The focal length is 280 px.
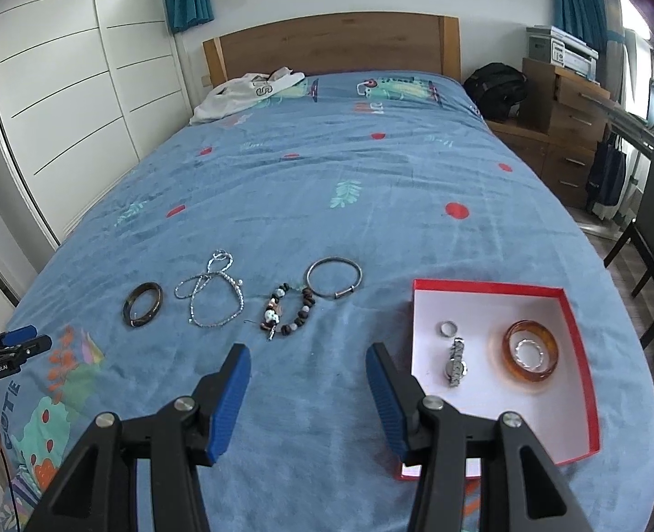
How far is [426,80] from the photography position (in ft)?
3.528

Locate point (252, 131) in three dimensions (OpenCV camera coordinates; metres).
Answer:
(-0.253, -0.474, 0.882)

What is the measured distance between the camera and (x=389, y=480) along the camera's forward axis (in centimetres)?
18.3

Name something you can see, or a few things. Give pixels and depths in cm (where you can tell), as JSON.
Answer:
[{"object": "blue bedspread", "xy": [403, 187], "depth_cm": 51.2}, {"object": "plain ring", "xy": [447, 328]}, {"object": "thin metal bangle", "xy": [334, 276]}, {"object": "red box", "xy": [561, 399]}, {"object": "small silver ring", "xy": [529, 353]}, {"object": "beaded bracelet", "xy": [286, 311]}]

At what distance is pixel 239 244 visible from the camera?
42.1cm

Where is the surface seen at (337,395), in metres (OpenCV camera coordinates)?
(0.011, 0.121, 0.244)

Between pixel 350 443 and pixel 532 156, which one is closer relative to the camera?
pixel 350 443

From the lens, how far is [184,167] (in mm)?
723

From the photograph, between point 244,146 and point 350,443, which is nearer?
point 350,443

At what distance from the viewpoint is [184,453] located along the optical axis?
0.164 ft

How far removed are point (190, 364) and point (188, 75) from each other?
2.098 metres

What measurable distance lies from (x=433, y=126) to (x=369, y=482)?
3.066ft

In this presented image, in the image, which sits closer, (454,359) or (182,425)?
(182,425)

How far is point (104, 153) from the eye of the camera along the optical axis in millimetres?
994

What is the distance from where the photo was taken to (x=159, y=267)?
1.329 ft

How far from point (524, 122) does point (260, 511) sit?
1920 mm

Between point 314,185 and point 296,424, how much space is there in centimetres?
43.3

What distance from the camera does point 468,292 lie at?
0.296 metres
